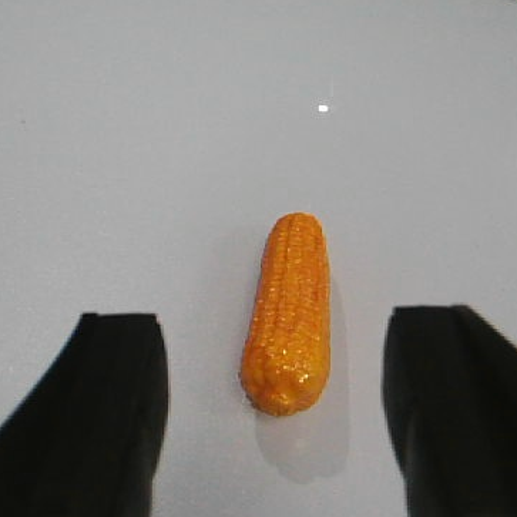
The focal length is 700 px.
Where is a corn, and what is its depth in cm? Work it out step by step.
Pixel: (288, 351)
Endpoints: (255, 308), (330, 321)
Size in the image = √((330 − 255)² + (321 − 308)²) = 76 px
True size ≈ 4.0 cm
Depth = focal length × true size / size in the image = 700 × 4.0 / 76 = 36.8 cm
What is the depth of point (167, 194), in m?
0.49
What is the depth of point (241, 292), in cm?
43.1
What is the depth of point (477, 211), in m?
0.49
